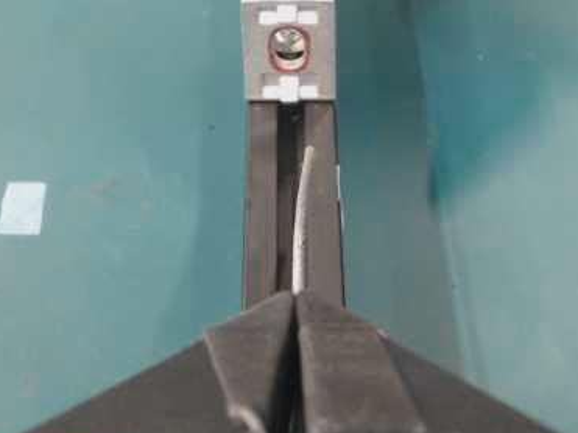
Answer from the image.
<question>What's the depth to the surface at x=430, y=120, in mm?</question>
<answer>278 millimeters.</answer>
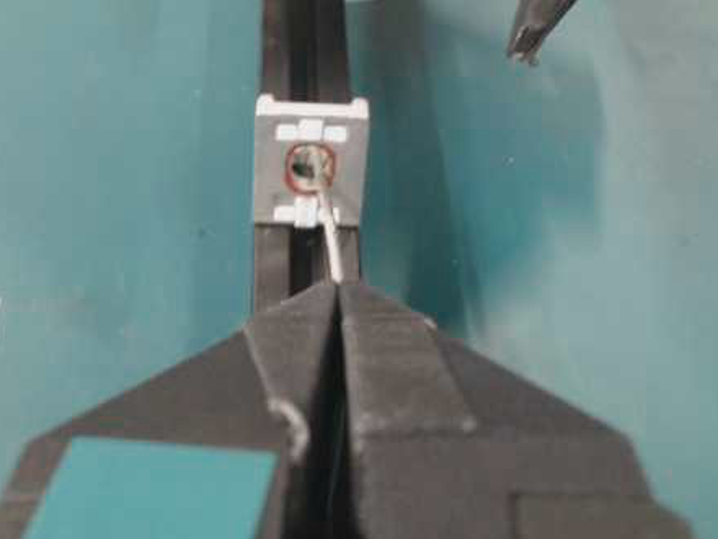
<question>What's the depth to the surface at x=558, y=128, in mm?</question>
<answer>280 millimeters.</answer>
